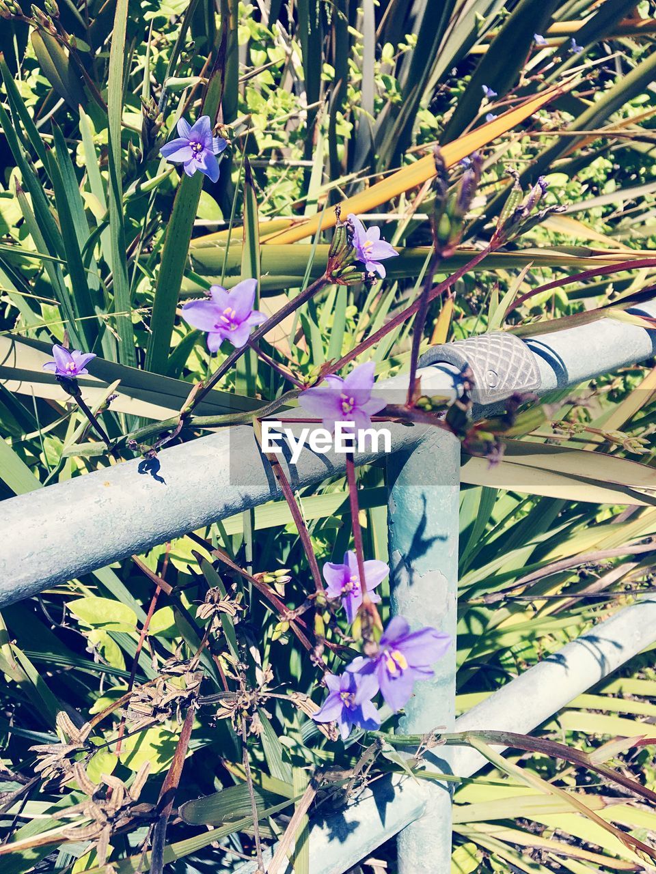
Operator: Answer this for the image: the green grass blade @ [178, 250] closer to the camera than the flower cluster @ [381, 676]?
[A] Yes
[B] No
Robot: B
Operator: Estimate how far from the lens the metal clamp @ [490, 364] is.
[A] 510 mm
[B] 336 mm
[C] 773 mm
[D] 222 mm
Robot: A
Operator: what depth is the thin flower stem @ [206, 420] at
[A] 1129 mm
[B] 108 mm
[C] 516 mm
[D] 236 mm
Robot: C
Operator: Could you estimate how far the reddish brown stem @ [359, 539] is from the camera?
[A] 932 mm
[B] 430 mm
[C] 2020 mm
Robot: B
